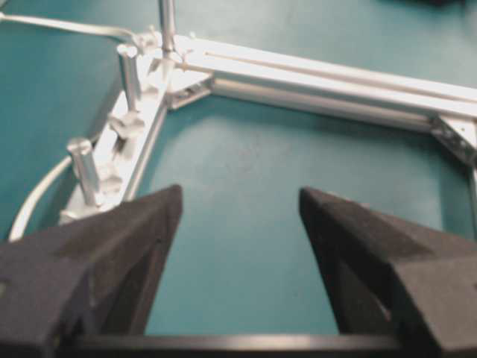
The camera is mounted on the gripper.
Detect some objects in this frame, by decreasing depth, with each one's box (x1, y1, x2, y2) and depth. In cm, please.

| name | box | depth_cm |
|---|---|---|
| white cable | [0, 12, 140, 47] | 41.8 |
| aluminum profile frame | [60, 0, 477, 222] | 36.5 |
| metal cylindrical peg | [159, 0, 176, 51] | 35.6 |
| white cable | [8, 156, 72, 242] | 29.8 |
| metal cylindrical peg | [117, 44, 142, 111] | 29.0 |
| metal cylindrical peg | [67, 137, 104, 206] | 24.3 |

